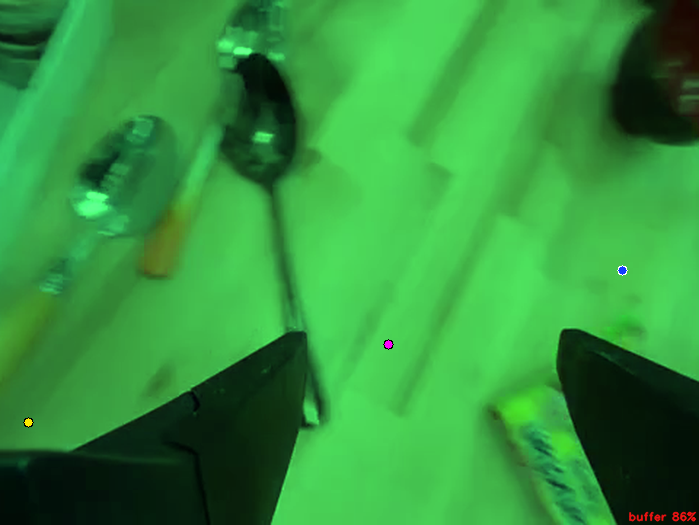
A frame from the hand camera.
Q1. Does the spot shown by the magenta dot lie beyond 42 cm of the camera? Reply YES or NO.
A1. NO

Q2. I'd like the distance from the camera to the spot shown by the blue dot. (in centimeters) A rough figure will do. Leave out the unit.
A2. 35

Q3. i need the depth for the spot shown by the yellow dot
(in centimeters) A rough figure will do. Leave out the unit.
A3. 22

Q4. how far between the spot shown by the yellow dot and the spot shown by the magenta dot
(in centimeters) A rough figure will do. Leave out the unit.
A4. 18

